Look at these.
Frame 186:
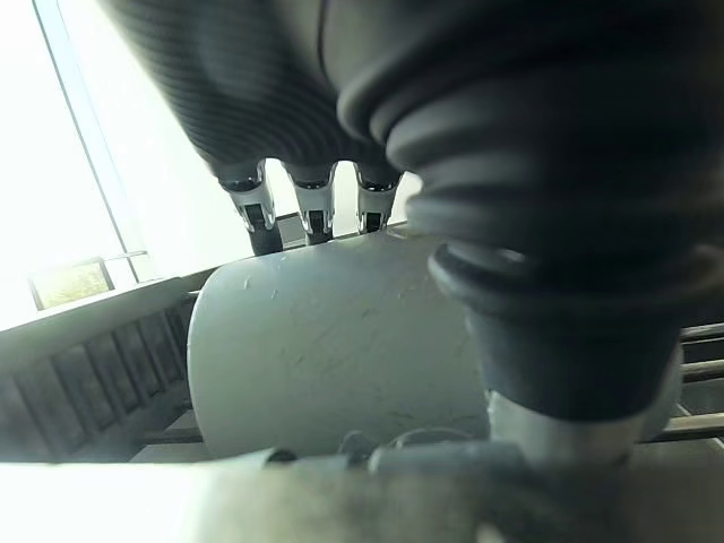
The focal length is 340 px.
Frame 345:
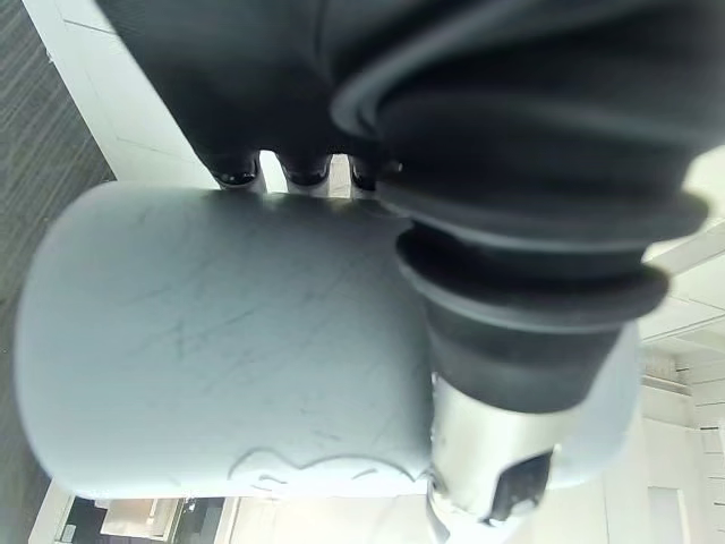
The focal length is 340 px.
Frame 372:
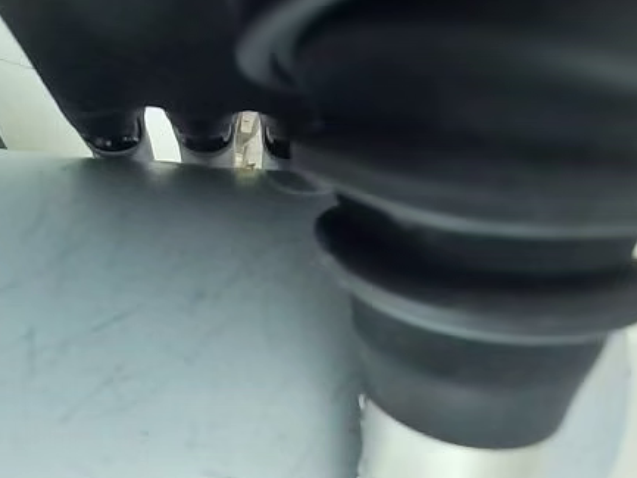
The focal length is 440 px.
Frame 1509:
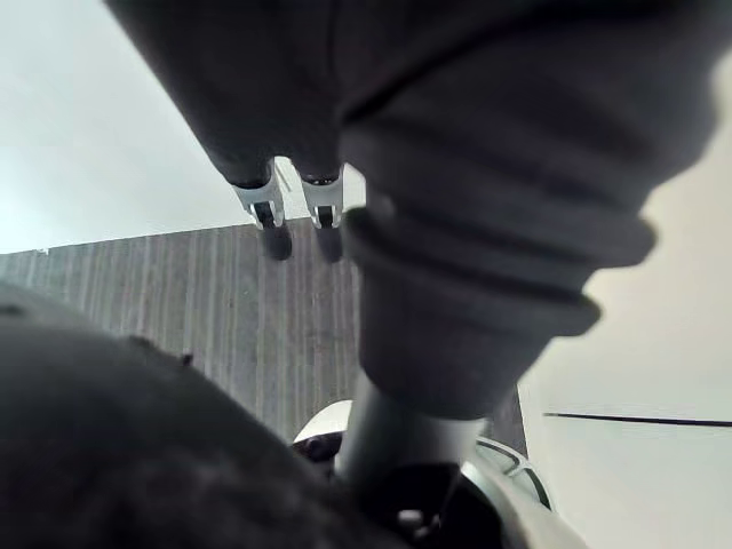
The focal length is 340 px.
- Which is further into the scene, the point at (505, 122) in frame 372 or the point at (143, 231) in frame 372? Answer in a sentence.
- Of the point at (505, 122) in frame 372 and the point at (143, 231) in frame 372, the camera is farther from the point at (143, 231) in frame 372.
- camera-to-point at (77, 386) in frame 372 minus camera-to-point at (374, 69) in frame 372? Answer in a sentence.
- The difference in camera distance, the point at (77, 386) in frame 372 minus the point at (374, 69) in frame 372, is 2.3cm.
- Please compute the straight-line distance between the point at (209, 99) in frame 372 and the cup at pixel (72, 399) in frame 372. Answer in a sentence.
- As the crow flies, the point at (209, 99) in frame 372 to the cup at pixel (72, 399) in frame 372 is 5.5cm.
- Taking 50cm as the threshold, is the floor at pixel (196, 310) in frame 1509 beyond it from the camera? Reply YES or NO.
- YES.
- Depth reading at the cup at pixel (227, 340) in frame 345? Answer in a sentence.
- The picture puts the cup at pixel (227, 340) in frame 345 at a depth of 7.5cm.
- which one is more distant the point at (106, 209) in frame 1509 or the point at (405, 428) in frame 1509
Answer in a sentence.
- Of the two, the point at (106, 209) in frame 1509 and the point at (405, 428) in frame 1509, the farther is the point at (106, 209) in frame 1509.
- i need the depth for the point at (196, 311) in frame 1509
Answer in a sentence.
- The distance between the lens and the point at (196, 311) in frame 1509 is 66.9cm.
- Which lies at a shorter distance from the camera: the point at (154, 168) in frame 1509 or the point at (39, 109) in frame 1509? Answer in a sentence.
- Of the point at (154, 168) in frame 1509 and the point at (39, 109) in frame 1509, nearest the camera position is the point at (39, 109) in frame 1509.
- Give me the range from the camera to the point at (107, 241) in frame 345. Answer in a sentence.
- Seen from the camera, the point at (107, 241) in frame 345 lies at a depth of 8.0cm.
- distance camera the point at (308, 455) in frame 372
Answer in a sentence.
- The distance from the camera to the point at (308, 455) in frame 372 comes out to 7.8cm.
